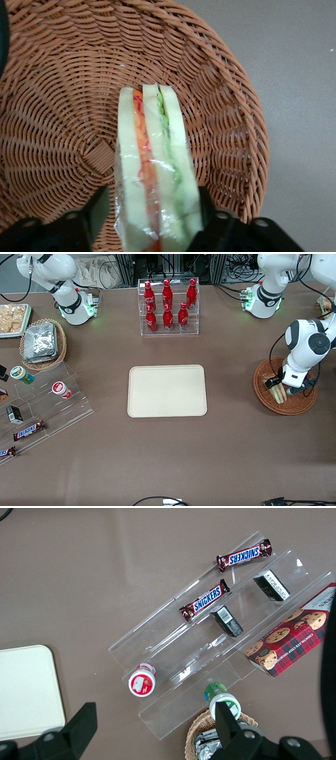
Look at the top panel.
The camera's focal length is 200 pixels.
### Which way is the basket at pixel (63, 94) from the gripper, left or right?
To center on the basket at pixel (63, 94), the arm must translate left.

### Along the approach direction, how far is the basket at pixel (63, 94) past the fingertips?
The along-axis distance from the fingertips to the basket at pixel (63, 94) works out to 0.049 m.

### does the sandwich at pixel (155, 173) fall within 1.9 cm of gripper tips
Nope

